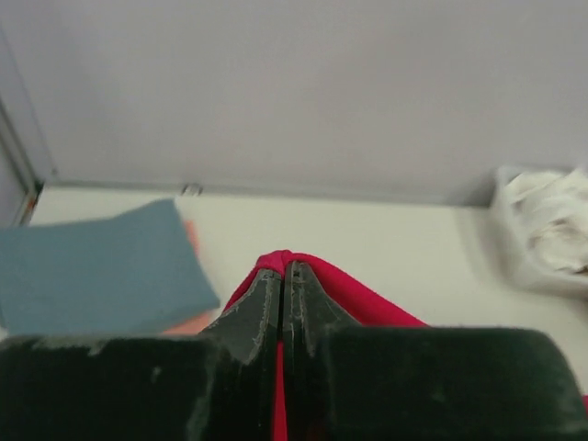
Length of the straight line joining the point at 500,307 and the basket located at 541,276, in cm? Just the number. 8.7
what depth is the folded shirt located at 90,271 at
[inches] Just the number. 22.1
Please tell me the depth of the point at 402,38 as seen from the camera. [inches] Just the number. 22.8
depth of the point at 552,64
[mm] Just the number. 628
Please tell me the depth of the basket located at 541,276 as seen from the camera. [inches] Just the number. 26.5
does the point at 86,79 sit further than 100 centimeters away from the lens no
